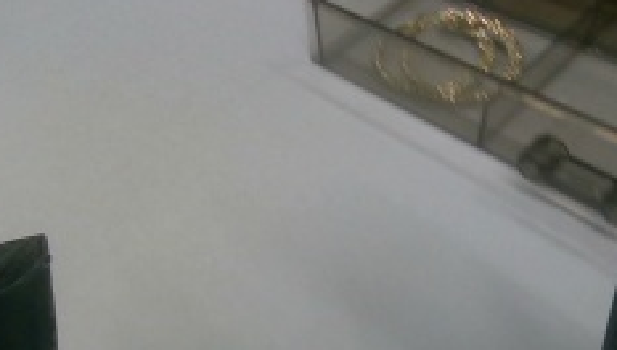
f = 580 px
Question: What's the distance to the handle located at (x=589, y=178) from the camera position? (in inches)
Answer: Around 6.6in.

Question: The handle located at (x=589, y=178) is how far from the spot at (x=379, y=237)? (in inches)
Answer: Around 2.4in.

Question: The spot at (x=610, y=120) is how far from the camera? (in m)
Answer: I'd estimate 0.201m.

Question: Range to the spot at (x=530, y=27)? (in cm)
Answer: Estimated at 23.9cm.

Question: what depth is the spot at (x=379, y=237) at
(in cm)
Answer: I'd say 17.7cm.

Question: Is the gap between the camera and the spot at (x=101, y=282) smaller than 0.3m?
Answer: Yes

